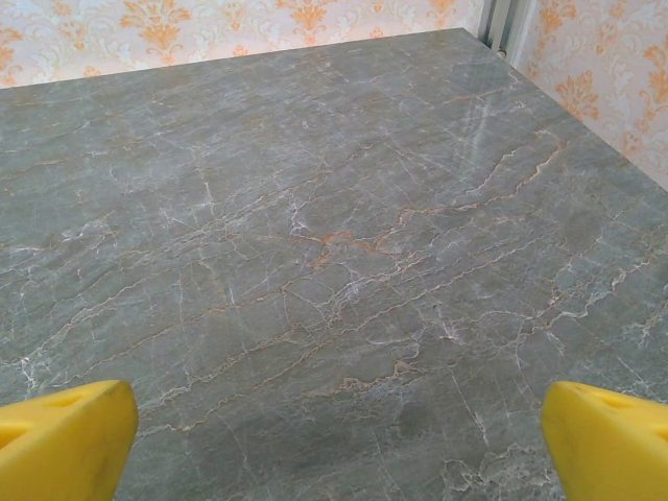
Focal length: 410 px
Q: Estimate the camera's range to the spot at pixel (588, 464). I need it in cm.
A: ~7.8 centimetres
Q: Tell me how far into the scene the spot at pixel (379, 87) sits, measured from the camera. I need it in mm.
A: ~344 millimetres
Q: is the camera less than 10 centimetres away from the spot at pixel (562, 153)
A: No
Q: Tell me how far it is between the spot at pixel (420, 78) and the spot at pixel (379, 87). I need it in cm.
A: ~3.9 centimetres
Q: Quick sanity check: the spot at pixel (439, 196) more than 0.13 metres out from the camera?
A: Yes
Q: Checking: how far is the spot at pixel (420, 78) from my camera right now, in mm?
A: ~353 millimetres
